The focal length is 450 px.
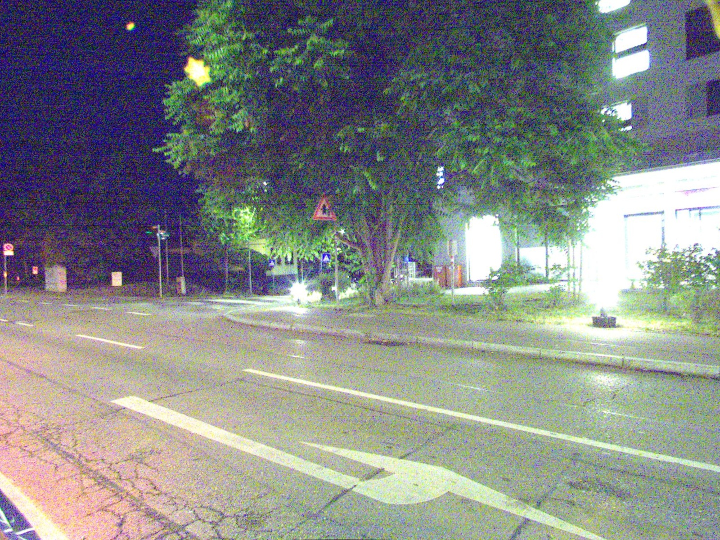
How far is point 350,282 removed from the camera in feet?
72.0

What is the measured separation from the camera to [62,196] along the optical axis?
2871 centimetres

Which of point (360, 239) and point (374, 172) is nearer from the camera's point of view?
point (374, 172)

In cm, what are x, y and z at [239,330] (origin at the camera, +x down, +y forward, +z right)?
(141, 1078, -292)

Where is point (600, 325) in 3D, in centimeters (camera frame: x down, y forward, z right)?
(104, 882, 462)

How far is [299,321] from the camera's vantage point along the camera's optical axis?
1089 centimetres

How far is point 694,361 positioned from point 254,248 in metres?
39.5

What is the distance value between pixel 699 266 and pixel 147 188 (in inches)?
1270

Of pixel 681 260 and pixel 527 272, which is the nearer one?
pixel 681 260

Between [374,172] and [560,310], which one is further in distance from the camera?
[560,310]

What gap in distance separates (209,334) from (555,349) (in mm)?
7146

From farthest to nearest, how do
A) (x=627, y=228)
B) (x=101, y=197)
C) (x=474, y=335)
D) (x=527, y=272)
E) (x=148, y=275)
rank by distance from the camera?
(x=148, y=275) > (x=101, y=197) > (x=627, y=228) > (x=527, y=272) > (x=474, y=335)

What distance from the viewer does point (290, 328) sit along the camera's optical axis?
10.4m

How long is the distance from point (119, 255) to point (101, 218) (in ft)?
10.9

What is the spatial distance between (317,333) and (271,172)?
5.01m

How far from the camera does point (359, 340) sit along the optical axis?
888cm

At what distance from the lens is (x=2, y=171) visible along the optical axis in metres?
36.9

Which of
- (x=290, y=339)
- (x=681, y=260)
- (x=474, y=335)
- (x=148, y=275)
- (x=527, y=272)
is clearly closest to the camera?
(x=474, y=335)

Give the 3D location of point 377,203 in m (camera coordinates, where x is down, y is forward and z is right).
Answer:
(-1.78, 12.48, 0.48)

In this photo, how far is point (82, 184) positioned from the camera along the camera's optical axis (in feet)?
94.1

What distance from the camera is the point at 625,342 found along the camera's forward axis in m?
7.25

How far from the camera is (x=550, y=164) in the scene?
1235cm

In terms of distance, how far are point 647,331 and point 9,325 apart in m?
15.4
